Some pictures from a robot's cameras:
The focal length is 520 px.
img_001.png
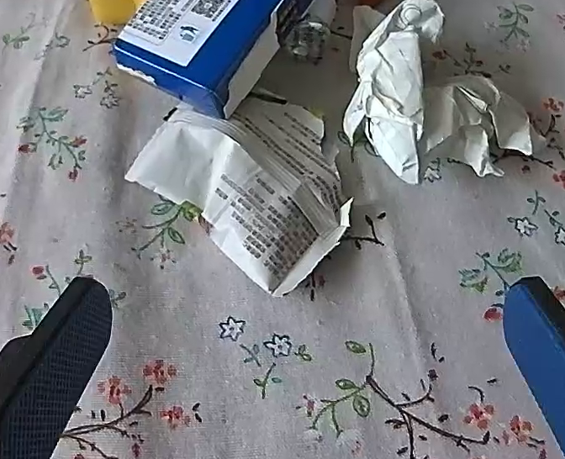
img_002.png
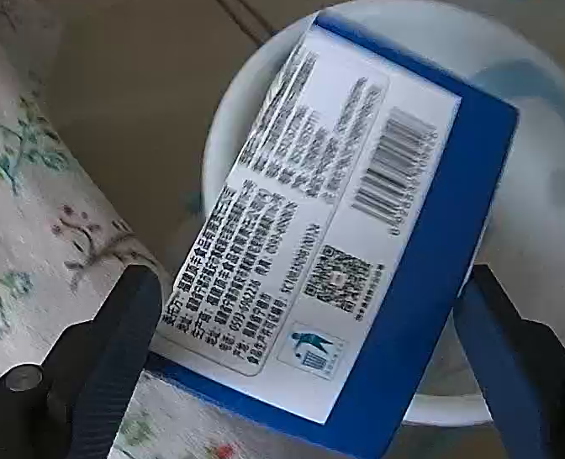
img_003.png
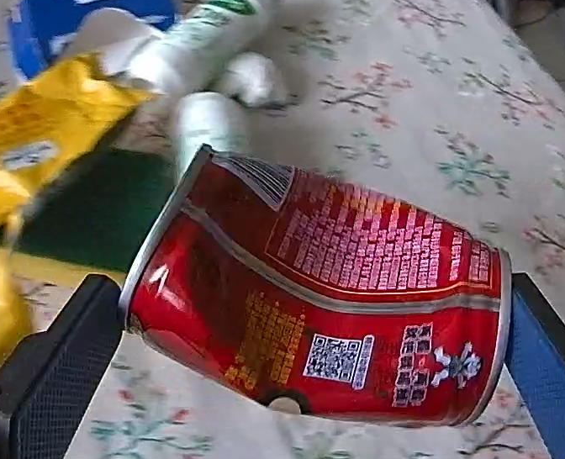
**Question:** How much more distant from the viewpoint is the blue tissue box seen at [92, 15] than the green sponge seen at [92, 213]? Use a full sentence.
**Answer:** The depth of the blue tissue box seen at [92, 15] exceeds that of the green sponge seen at [92, 213] by 2.8 inches.

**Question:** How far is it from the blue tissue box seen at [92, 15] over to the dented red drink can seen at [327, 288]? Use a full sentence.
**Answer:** The blue tissue box seen at [92, 15] and the dented red drink can seen at [327, 288] sit about 9.5 inches from each other.

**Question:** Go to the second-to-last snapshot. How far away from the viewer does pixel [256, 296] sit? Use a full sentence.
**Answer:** The distance from the camera to pixel [256, 296] is 4.0 inches.

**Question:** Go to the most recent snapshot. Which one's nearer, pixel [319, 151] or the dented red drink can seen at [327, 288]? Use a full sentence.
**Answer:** Weighing pixel [319, 151] against the dented red drink can seen at [327, 288] for camera distance, the nearer is the dented red drink can seen at [327, 288].

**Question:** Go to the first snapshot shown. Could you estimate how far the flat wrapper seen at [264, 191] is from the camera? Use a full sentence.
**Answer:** The image puts the flat wrapper seen at [264, 191] at a depth of 7.8 inches.

